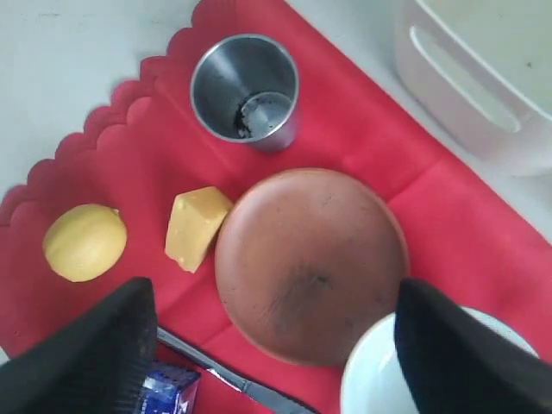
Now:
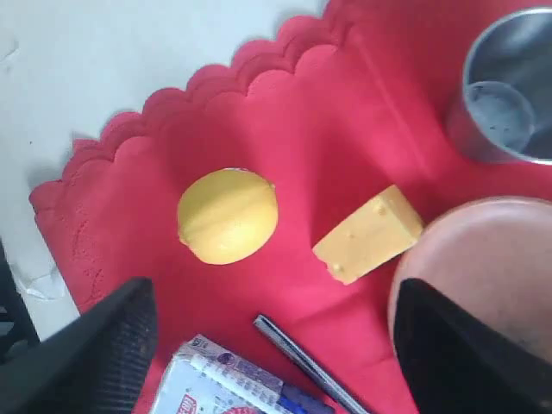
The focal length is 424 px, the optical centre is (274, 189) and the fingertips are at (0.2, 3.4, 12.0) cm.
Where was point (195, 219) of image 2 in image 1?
[50, 248]
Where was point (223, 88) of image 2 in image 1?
[79, 149]
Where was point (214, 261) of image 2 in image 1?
[80, 279]
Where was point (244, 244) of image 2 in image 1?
[99, 260]
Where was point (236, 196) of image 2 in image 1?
[77, 224]
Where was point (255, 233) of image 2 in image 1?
[105, 249]
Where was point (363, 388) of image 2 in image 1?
[221, 352]
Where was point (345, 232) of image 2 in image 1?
[174, 230]
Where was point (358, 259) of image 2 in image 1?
[190, 249]
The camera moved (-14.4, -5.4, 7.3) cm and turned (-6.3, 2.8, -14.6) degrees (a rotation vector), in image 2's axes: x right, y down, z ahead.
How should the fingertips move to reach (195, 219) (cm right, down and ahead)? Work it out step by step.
Same point in image 1: (50, 248)
Lens distortion: small
With the camera's turn undone = (50, 248) rotated by (6.3, -2.8, 14.6) degrees = (21, 140)
Disparity in x = 21 - 195 = -174 px
Pixels from centre = 21 - 274 = -253 px
Depth = (focal length * move right - pixels from centre * move ahead) / disparity = (424 * (-14.4) - (-253) * 7.3) / (-174) = (-6105.6 - (-1846.9)) / (-174) = -4258.7 / (-174) = 24.5 cm
Right of the camera = (x - centre x) * depth / focal length = (195 - 274) * 24.5 / 424 = -4.6 cm
Down from the camera = (y - centre y) * depth / focal length = (219 - 189) * 24.5 / 424 = 1.7 cm
From the fingertips = (right, down, depth) - fingertips = (-4.6, 1.7, 24.5) - (0.2, 3.4, 12.0) = (-4.8, -1.7, 12.5) cm
Between the fingers? no
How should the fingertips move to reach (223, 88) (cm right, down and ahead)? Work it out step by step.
Same point in image 1: (79, 149)
Lens distortion: small
With the camera's turn undone = (79, 149) rotated by (6.3, -2.8, 14.6) degrees = (72, 47)
Disparity in x = 72 - 223 = -151 px
Pixels from centre = 72 - 274 = -202 px
Depth = (focal length * move right - pixels from centre * move ahead) / disparity = (424 * (-14.4) - (-202) * 7.3) / (-151) = (-6105.6 - (-1474.6)) / (-151) = -4631 / (-151) = 30.7 cm
Right of the camera = (x - centre x) * depth / focal length = (223 - 274) * 30.7 / 424 = -3.7 cm
Down from the camera = (y - centre y) * depth / focal length = (88 - 189) * 30.7 / 424 = -7.3 cm
From the fingertips = (right, down, depth) - fingertips = (-3.7, -7.3, 30.7) - (0.2, 3.4, 12.0) = (-3.9, -10.7, 18.7) cm
Between the fingers? no
